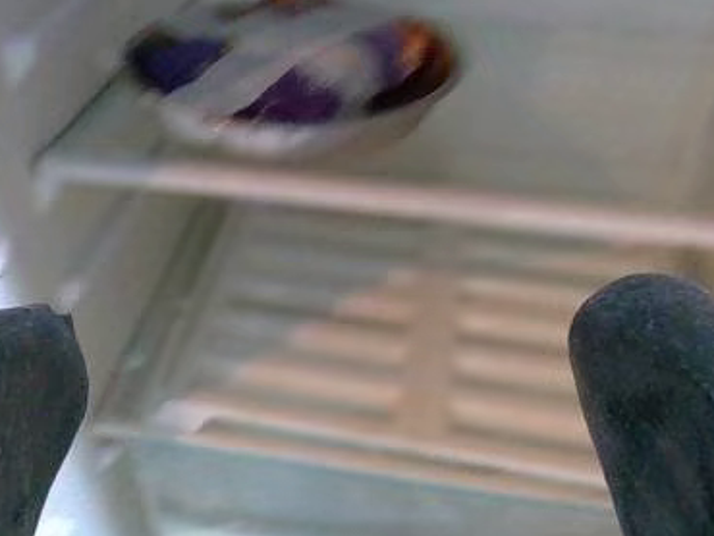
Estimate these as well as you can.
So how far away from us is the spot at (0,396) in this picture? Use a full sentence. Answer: The spot at (0,396) sits 7.2 cm from the camera.
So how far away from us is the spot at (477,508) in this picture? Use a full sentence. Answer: The spot at (477,508) sits 40.4 cm from the camera.
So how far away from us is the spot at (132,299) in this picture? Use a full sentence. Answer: The spot at (132,299) sits 42.4 cm from the camera.
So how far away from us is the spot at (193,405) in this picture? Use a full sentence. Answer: The spot at (193,405) sits 41.1 cm from the camera.
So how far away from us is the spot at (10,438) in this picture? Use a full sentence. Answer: The spot at (10,438) sits 7.5 cm from the camera.
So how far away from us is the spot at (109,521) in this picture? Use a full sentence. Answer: The spot at (109,521) sits 42.7 cm from the camera.
